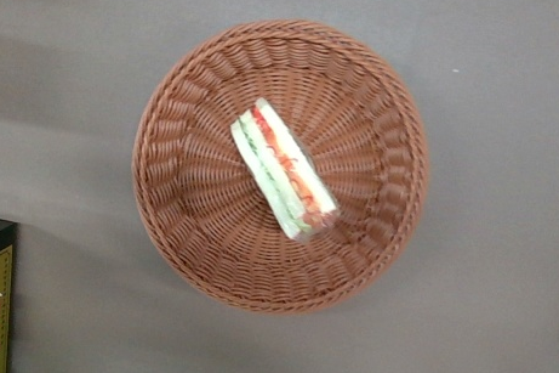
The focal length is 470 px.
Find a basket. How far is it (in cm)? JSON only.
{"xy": [349, 108], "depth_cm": 48.7}
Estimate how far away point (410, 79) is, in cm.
49.2
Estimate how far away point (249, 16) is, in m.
0.477
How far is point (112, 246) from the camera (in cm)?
55.0
